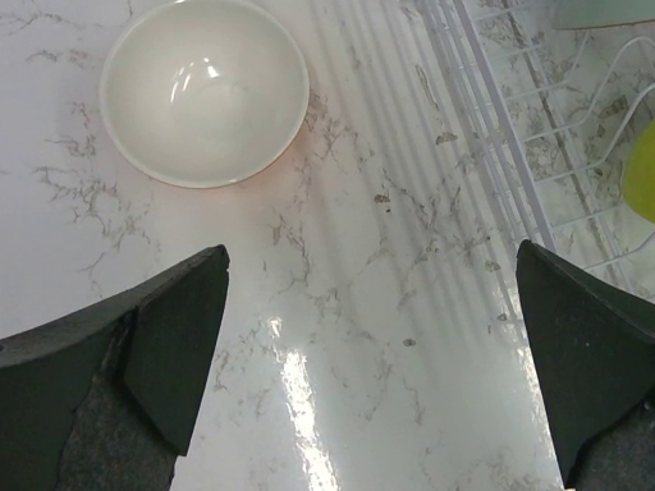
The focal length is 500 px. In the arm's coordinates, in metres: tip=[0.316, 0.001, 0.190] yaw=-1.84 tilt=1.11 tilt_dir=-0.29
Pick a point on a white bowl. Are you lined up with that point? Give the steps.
White bowl: pixel (206, 83)
Going straight down, the gripper lands at: (363, 286)
Gap right in the picture ≈ -0.107 m
Gap up in the picture ≈ 0.134 m
Picture right, in the arm's axes = (cos(yaw), sin(yaw)) = (cos(-1.84), sin(-1.84)) = (-0.266, -0.964)
Picture up, in the arm's axes = (-sin(yaw), cos(yaw)) = (0.964, -0.266)
Move = gap right × picture right + gap up × picture up = -0.107 × (-0.266, -0.964) + 0.134 × (0.964, -0.266) = (0.158, 0.068) m
Goal = tip + move = (0.316, 0.001) + (0.158, 0.068) = (0.474, 0.069) m
Length of the move = √(0.158² + 0.068²) = 0.172 m
Lined up (within 0.02 m)? 0.172 ≥ 0.02, so no
